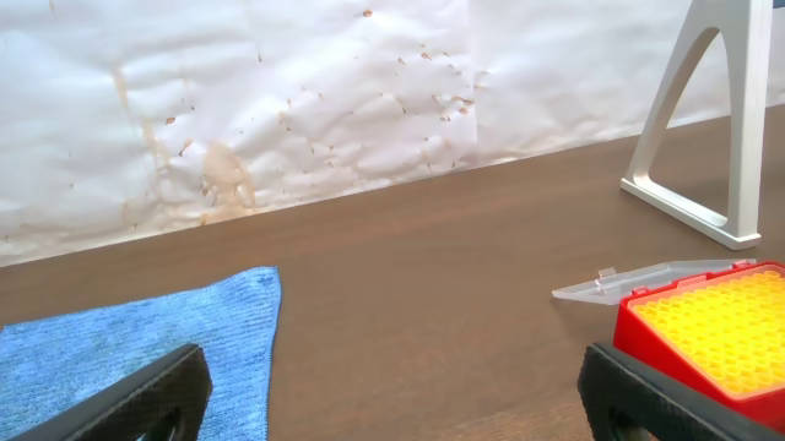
Q1. Along the approach direction, how far is the tip box at (718,331) past the fingertips? A rough figure will do.
A1. About 122 millimeters

Q2. lateral delta fingertips to the cloth at (136,337)
A rough figure will do.
A2. Left: 254 millimeters

Q3. L/R offset to the tip box at (718,331) from the tips? A rough figure will do.
A3. Right: 190 millimeters

